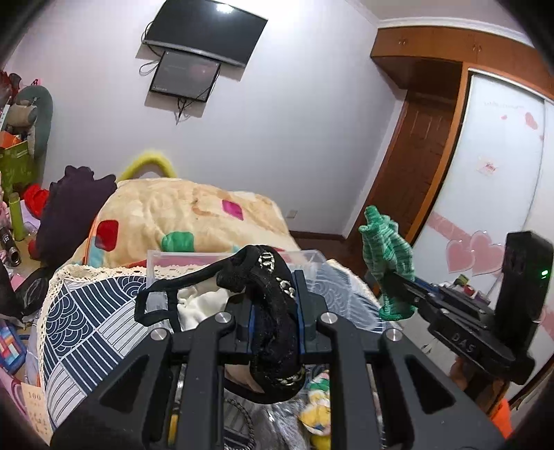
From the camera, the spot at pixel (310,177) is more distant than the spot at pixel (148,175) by 66 cm.
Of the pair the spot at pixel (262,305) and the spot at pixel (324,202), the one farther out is the spot at pixel (324,202).
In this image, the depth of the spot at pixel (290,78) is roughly 132 cm.
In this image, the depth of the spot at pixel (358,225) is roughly 233 cm.
